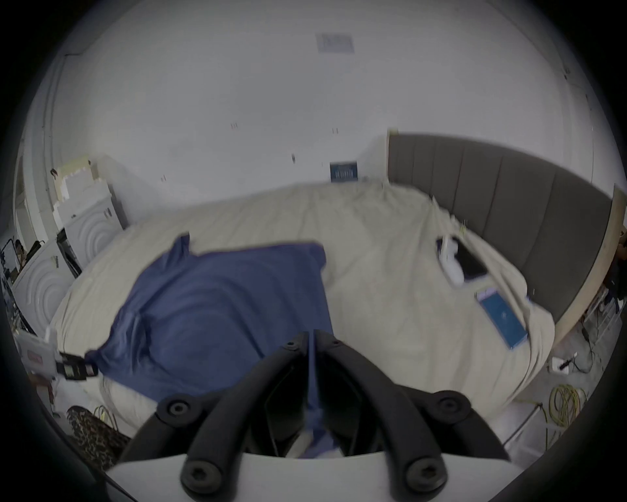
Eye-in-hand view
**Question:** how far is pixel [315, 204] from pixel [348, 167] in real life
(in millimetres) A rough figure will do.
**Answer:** 533

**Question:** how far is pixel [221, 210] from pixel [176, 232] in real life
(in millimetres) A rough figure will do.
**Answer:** 258

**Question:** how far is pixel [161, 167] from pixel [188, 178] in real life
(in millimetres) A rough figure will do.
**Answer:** 270

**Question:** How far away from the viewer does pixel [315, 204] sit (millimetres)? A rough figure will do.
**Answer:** 747

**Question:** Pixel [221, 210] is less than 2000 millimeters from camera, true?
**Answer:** Yep

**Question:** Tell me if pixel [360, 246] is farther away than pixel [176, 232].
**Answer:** Nope

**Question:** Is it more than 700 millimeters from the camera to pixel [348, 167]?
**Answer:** Yep

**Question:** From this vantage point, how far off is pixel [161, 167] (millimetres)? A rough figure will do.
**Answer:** 953

